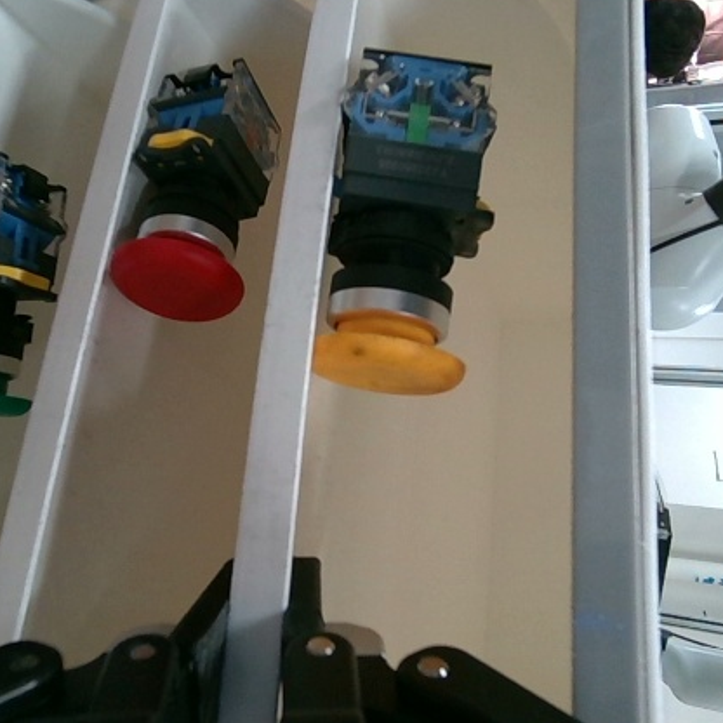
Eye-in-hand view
**i wonder if the red-capped button is wider than 3.4 inches**
Nope.

**what depth is the red-capped button at
Give it in inches.**
7.3 inches.

